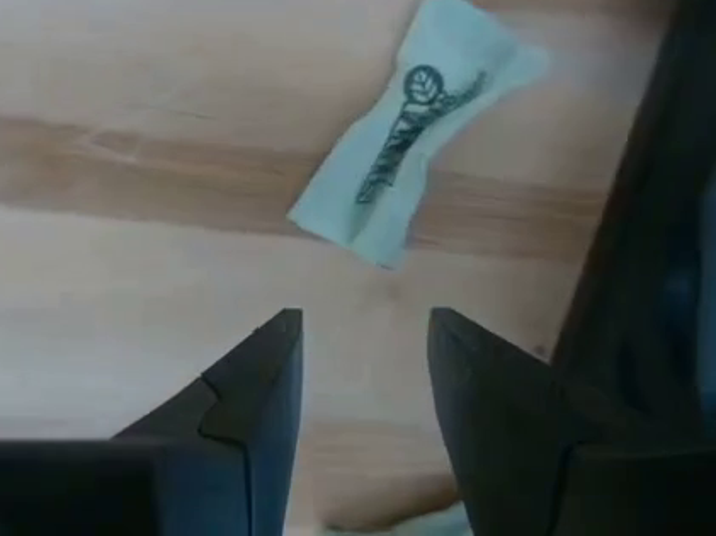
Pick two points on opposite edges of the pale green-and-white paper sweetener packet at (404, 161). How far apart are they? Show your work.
Actual size ≈ 6.1 cm
Endpoints: (349, 249), (494, 19)
Size in the image = √((494 - 349)² + (249 - 19)²) = 272 px
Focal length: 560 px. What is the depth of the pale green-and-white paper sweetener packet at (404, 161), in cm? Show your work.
Distance from the camera = focal length · actual size / size in the image = 560 · 6.1 / 272 = 12.6 cm
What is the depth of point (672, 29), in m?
0.129
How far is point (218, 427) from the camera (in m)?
0.061
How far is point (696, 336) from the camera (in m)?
0.122
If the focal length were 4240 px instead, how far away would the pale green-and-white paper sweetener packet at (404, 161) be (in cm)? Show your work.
Distance from the camera = focal length · actual size / size in the image = 4240 · 6.1 / 272 = 95.1 cm
